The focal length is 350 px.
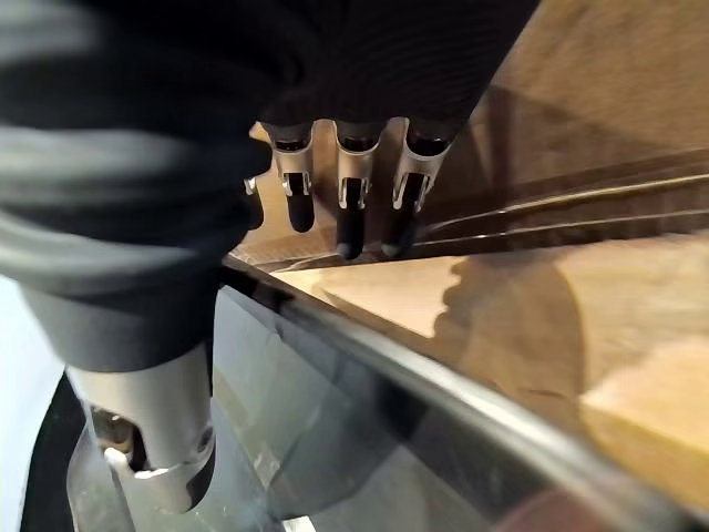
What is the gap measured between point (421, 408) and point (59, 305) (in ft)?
0.266

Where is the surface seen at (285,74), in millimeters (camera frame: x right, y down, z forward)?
(-9, -34, 57)

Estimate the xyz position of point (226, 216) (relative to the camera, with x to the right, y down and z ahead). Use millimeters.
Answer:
(-21, -12, 65)

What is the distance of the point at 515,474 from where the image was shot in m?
0.076

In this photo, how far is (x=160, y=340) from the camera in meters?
0.070

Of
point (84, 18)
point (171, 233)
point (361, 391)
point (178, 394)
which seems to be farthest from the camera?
point (361, 391)

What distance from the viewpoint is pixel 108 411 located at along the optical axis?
0.254ft

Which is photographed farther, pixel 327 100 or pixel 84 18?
pixel 327 100

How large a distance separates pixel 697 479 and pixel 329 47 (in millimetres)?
171

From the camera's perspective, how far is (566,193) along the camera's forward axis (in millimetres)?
161

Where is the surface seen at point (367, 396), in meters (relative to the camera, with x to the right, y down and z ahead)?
(0.009, 0.036, 0.112)

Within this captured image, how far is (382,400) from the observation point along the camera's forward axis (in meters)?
0.106

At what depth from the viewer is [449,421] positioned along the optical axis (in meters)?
0.085

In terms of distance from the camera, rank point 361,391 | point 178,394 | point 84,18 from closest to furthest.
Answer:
1. point 84,18
2. point 178,394
3. point 361,391

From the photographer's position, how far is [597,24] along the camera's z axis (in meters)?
0.121

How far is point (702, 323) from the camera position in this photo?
13.5cm

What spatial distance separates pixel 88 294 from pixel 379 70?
0.221 ft

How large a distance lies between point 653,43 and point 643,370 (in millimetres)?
120

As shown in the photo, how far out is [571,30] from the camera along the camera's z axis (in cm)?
12.5

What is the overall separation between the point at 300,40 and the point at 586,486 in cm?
8.8

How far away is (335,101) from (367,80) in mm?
10

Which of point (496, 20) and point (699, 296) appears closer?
point (496, 20)

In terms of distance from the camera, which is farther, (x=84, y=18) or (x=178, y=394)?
(x=178, y=394)
